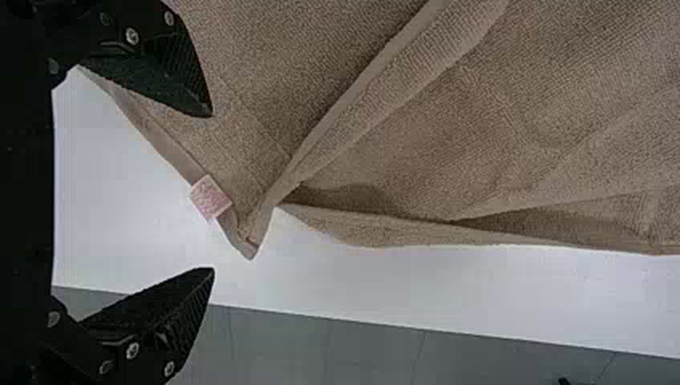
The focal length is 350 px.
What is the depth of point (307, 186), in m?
0.247
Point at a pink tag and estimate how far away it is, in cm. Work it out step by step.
Position in the image: (210, 198)
Edges: (196, 181), (220, 213)
Apparent size = sqrt((220 - 196)**2 + (213 - 181)**2) = 40 px
Actual size ~ 2.7 cm
Depth = focal length * actual size / apparent size = 350 * 2.7 / 40 = 23.6 cm
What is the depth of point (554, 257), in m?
0.271
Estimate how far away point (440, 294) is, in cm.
29.5
